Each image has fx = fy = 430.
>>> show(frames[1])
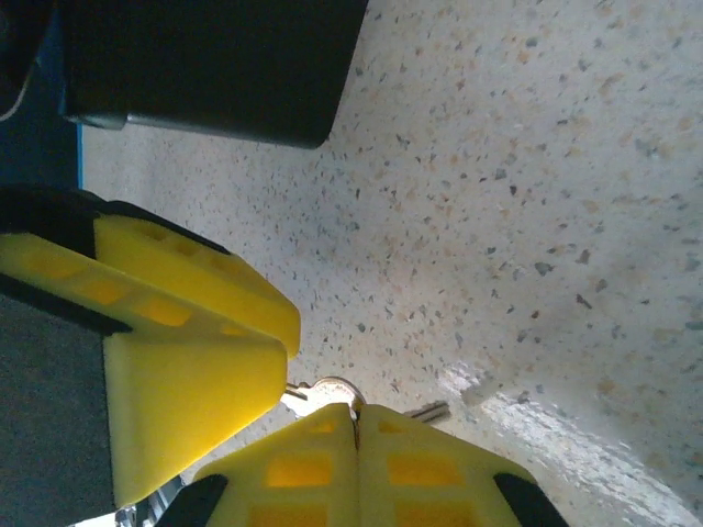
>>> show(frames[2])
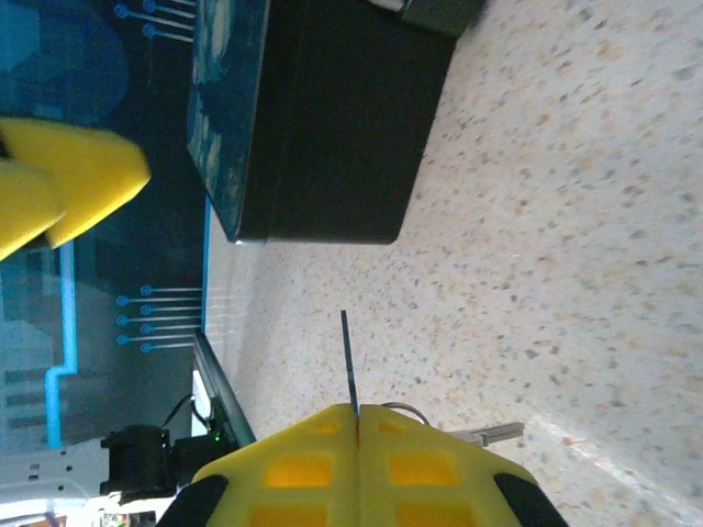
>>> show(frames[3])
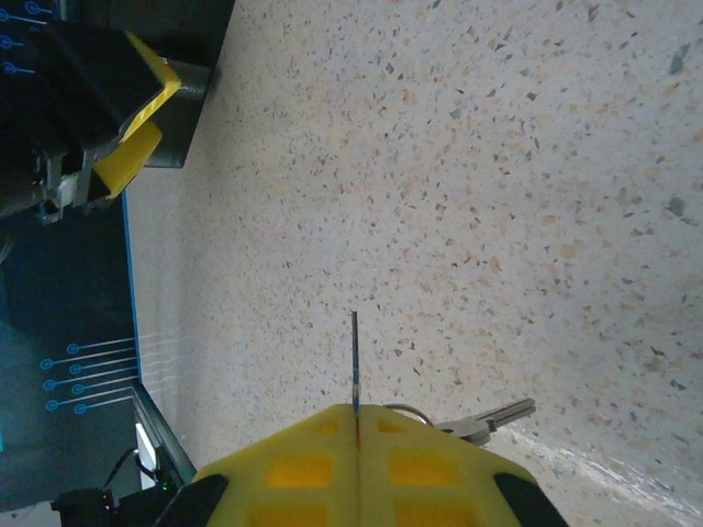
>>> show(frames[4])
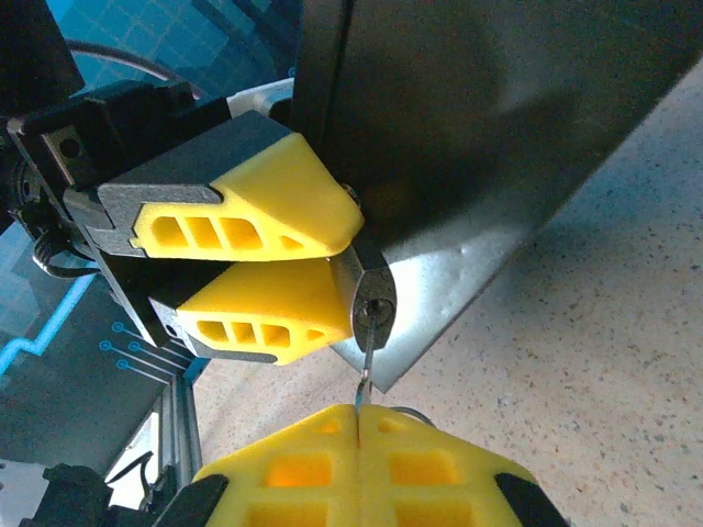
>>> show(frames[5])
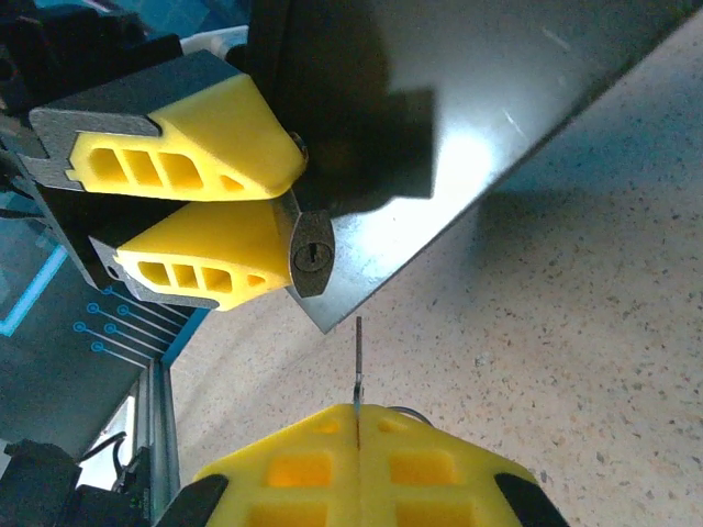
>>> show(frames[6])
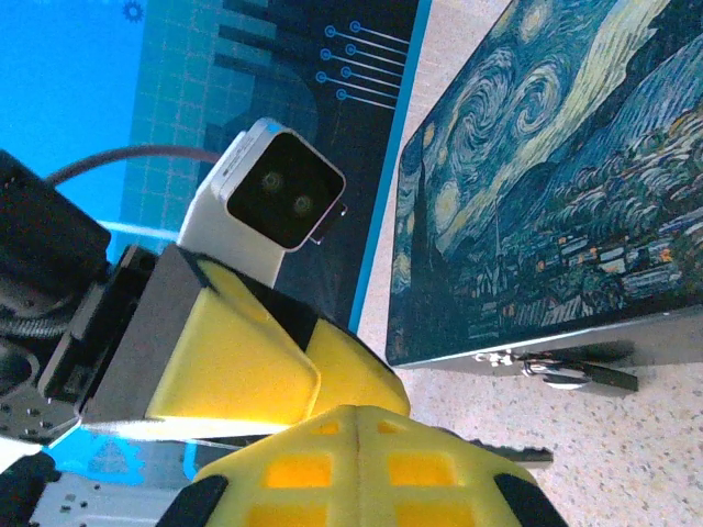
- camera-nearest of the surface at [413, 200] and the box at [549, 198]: The box at [549, 198].
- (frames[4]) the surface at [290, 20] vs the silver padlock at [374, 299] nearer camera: The silver padlock at [374, 299].
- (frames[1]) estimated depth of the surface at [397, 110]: 13.8cm.
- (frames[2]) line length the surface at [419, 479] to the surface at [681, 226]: 9.8cm.
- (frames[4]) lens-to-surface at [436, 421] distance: 29.1cm.
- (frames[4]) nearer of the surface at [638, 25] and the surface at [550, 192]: The surface at [638, 25].
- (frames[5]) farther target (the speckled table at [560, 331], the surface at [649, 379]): The speckled table at [560, 331].
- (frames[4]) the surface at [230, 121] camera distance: 14.6cm.
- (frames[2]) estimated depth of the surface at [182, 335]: 81.9cm.
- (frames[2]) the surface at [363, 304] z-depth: 26.0cm.
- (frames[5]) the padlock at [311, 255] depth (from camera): 12.2cm.
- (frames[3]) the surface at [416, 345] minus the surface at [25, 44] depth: -4.2cm.
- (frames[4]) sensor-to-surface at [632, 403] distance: 21.0cm.
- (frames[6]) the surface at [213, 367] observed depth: 10.6cm.
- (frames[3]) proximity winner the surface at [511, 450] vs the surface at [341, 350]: The surface at [511, 450].
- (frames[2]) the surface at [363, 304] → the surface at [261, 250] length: 21.1cm.
